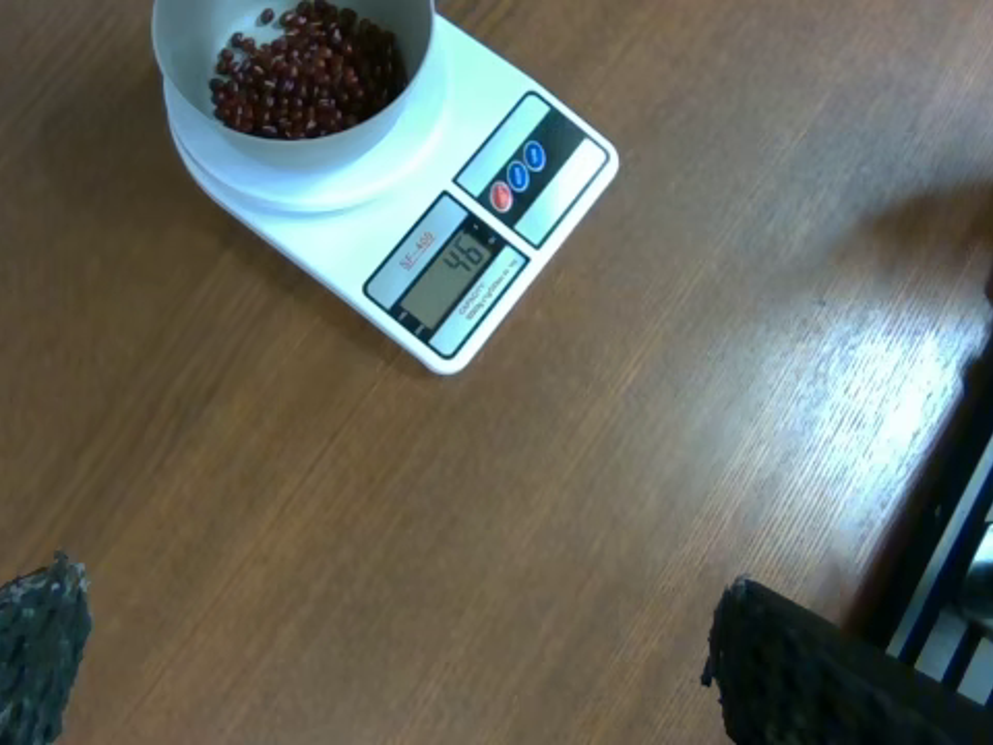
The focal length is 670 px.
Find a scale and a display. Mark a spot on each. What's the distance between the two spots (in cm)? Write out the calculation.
Scale: at (425, 228), depth ≈ 33.3 cm
Display: at (458, 265), depth ≈ 33.3 cm
Offset across the image ≈ 2.5 cm
Depth offset = 33.3 − 33.3 = 0.0 cm
Total distance = √(offset across the image² + depth offset²) = √(2.5² + 0.0²) = 2.5 cm
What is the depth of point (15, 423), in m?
0.331
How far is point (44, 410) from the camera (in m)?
0.332
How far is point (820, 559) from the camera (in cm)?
32.4
